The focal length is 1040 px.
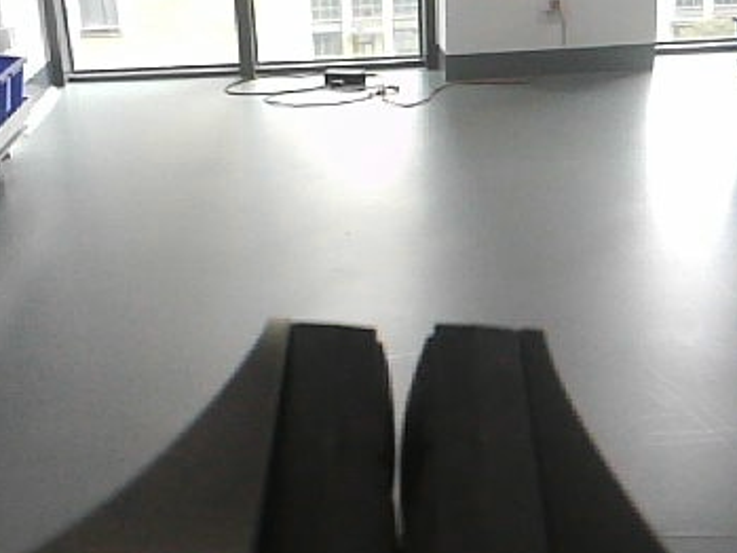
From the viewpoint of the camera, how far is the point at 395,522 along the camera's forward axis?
90 millimetres

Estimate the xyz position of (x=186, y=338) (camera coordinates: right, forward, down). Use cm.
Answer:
(-36.8, 213.5, 12.4)

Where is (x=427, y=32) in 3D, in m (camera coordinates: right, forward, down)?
(0.228, 3.957, -0.942)

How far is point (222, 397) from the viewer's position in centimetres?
10.3

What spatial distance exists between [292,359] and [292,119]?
135.03 inches

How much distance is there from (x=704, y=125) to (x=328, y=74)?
1.441 m

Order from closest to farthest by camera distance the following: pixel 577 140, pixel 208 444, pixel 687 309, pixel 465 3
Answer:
pixel 208 444 < pixel 687 309 < pixel 577 140 < pixel 465 3

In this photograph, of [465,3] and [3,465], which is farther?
[465,3]

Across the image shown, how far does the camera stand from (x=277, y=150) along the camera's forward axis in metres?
3.182

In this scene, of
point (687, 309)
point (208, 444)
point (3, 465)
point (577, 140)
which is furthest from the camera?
point (577, 140)

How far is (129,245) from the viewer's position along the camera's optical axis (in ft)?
8.449

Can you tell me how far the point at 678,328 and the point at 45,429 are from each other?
120.5 cm

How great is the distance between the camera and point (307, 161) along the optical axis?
3087 millimetres

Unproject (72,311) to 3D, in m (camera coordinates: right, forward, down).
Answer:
(-0.635, 2.265, 0.073)

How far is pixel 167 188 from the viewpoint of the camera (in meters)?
2.922

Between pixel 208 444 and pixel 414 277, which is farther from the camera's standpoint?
pixel 414 277

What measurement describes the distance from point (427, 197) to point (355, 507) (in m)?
2.696

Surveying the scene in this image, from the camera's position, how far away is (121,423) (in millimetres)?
1875

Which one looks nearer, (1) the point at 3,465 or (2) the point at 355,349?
(2) the point at 355,349

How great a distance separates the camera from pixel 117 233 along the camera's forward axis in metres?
2.650

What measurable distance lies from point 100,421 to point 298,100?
2020 mm

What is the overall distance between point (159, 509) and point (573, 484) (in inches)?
1.37

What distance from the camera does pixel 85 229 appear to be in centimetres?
267.4
